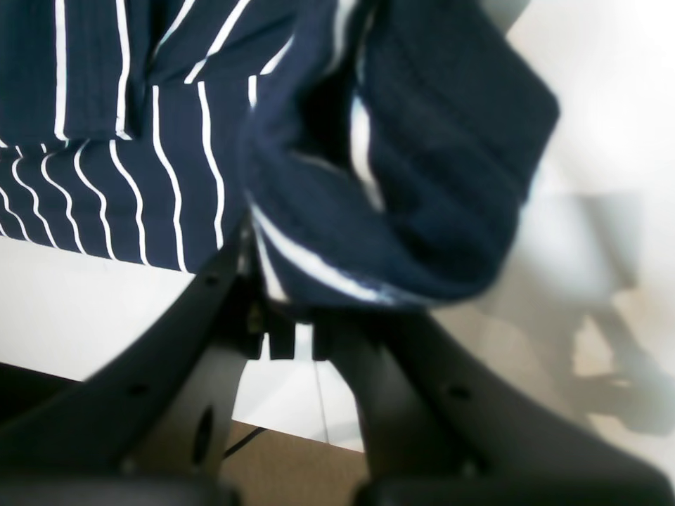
Q1. Based on this photo, what's the distance between point 574,106 and the t-shirt located at 127,175? Give it in inches. Digits only.
A1. 7.8

Q2. Quick one: depth of point 72,375? Give it in inches. Digits only.
A2. 11.4

Q3. Quick one: how much further out is the t-shirt located at 127,175 than point 574,106? Give it in inches. Digits only.
A3. 2.6

Q4. Need the farther of point 345,405 and point 55,325 from the camera.
A4. point 55,325

Q5. How far from the camera would you say point 431,360 is? Give it in inches. Digits only.
A5. 2.7

Q6. Range to point 226,294? Give it in inches. Digits only.
A6. 3.1

Q7. From the camera's point of view, is point 181,106 more than 4.4 inches away?
A7. yep

